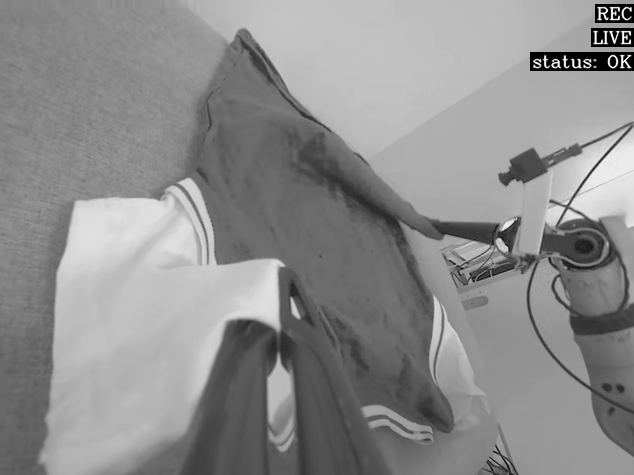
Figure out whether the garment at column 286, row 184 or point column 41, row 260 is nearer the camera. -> Point column 41, row 260.
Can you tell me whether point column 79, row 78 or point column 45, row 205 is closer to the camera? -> Point column 45, row 205.
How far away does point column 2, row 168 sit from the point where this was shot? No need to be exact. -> About 11 cm.
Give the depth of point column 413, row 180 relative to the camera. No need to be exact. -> About 101 cm.
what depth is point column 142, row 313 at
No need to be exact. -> About 11 cm.
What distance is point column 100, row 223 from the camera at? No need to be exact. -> About 13 cm.
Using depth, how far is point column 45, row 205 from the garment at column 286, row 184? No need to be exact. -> About 17 cm.
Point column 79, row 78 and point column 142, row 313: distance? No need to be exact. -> About 13 cm.
